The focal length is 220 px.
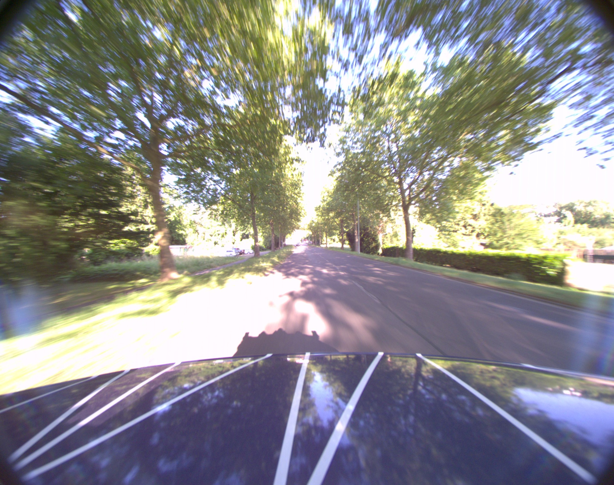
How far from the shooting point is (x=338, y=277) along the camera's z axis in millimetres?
10137

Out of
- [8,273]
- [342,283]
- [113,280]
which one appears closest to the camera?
[342,283]

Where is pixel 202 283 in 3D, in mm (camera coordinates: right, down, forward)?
(-4386, 1589, 8968)

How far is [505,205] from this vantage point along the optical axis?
857 inches

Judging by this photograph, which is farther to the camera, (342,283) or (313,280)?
(313,280)

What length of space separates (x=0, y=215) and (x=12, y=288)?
11.3 ft

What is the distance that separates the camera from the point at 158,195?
31.0ft

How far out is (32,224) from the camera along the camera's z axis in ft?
32.3

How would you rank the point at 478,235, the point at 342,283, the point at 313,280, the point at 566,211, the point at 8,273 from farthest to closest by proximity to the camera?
1. the point at 566,211
2. the point at 478,235
3. the point at 8,273
4. the point at 313,280
5. the point at 342,283

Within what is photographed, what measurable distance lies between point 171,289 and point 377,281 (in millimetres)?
8109

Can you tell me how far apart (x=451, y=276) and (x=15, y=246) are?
62.6ft

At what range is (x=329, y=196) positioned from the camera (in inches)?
1287

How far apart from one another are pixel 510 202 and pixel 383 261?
16.5m

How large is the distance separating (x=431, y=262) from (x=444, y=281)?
703 inches

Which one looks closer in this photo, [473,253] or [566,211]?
[473,253]

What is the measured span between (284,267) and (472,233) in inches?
1464

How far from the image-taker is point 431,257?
2413 cm

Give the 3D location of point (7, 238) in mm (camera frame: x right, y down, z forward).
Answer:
(-12935, -269, 9263)

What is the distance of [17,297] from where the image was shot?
1061 centimetres

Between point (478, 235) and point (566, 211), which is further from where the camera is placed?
point (566, 211)

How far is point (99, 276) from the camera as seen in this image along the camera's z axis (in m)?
16.6

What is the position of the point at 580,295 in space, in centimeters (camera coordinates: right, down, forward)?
(1313, 244, 1039)

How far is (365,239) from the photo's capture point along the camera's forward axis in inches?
1774
